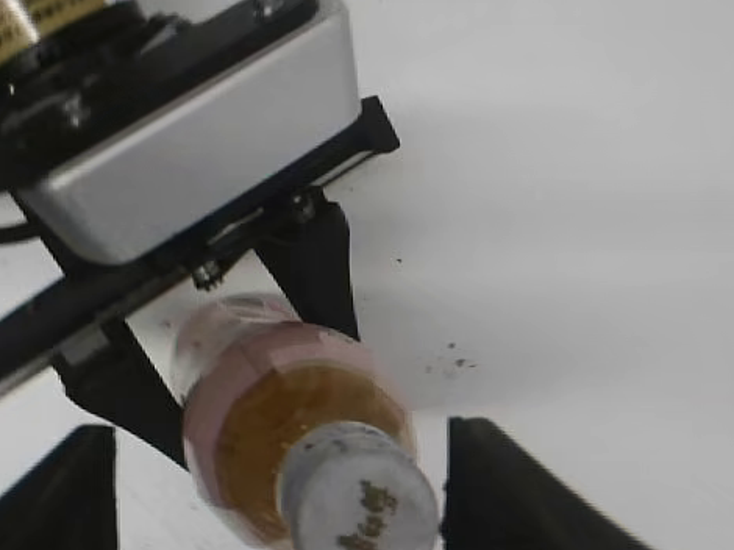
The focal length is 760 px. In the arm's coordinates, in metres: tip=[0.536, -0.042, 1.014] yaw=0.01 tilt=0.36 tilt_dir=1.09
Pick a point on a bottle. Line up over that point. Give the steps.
Bottle: at (299, 442)
Where the gripper would land: (231, 390)
Offset right in the image ≈ 0.011 m
Offset up in the image ≈ -0.005 m
Image right, in the arm's axes = (cos(yaw), sin(yaw)) = (cos(0.01), sin(0.01)) = (1.000, 0.010)
Image up, in the arm's axes = (-sin(yaw), cos(yaw)) = (-0.010, 1.000)
Move = offset right × image right + offset up × image up = 0.011 × (1.000, 0.010) + (-0.005) × (-0.010, 1.000) = (0.011, -0.005) m
Target = tip + move = (0.536, -0.042) + (0.011, -0.005) = (0.547, -0.047) m
Distance to move = √(0.011² + (-0.005)²) = 0.012 m
Lined up to begin with (within 0.02 m)? 0.012 < 0.02, so yes
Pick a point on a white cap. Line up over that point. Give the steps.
White cap: at (358, 503)
Where the gripper would land: (231, 390)
Offset right in the image ≈ 0.019 m
Offset up in the image ≈ -0.012 m
Image right, in the arm's axes = (cos(yaw), sin(yaw)) = (cos(0.01), sin(0.01)) = (1.000, 0.010)
Image up, in the arm's axes = (-sin(yaw), cos(yaw)) = (-0.010, 1.000)
Move = offset right × image right + offset up × image up = 0.019 × (1.000, 0.010) + (-0.012) × (-0.010, 1.000) = (0.019, -0.012) m
Target = tip + move = (0.536, -0.042) + (0.019, -0.012) = (0.555, -0.054) m
Distance to move = √(0.019² + (-0.012)²) = 0.022 m
Lined up to begin with (within 0.02 m)? 0.022 ≥ 0.02, so no
